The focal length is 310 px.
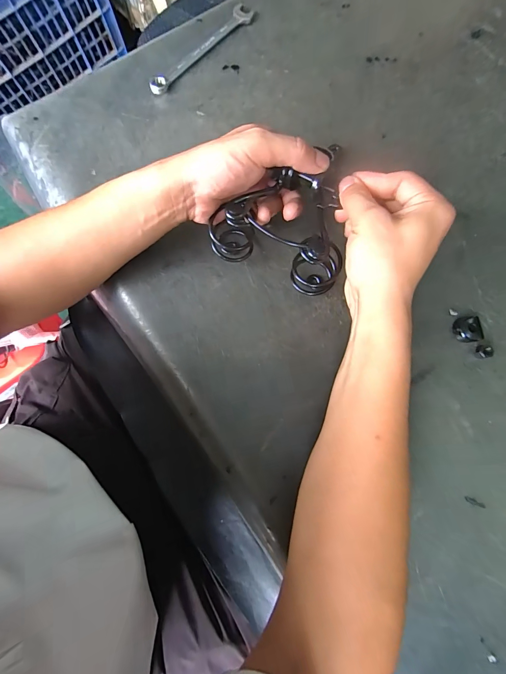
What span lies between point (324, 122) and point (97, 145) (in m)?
0.26

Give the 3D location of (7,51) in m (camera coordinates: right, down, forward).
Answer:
(-0.726, -0.845, 0.913)

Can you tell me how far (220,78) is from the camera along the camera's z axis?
37.6 centimetres

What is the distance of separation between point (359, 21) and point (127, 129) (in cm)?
32.5

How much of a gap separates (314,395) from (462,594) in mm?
206

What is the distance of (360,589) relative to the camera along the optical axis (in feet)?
0.61

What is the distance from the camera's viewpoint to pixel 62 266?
287mm

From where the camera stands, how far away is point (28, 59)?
0.95 meters

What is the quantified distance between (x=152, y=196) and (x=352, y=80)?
0.992 feet

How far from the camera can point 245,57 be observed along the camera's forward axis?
0.38m

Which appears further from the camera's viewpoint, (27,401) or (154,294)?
(27,401)

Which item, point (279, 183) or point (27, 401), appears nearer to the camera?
point (279, 183)

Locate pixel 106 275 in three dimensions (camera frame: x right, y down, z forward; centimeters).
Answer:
(-14.8, -6.2, 31.2)

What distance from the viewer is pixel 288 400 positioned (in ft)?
0.98

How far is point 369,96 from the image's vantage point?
37.0cm

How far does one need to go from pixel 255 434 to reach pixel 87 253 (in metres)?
0.23

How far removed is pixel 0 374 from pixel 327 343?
623 millimetres

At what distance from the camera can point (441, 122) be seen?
1.184 ft

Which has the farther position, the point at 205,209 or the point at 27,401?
the point at 27,401

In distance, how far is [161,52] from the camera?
37.9cm

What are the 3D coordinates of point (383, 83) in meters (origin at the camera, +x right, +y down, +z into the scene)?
(0.158, -0.307, 0.372)
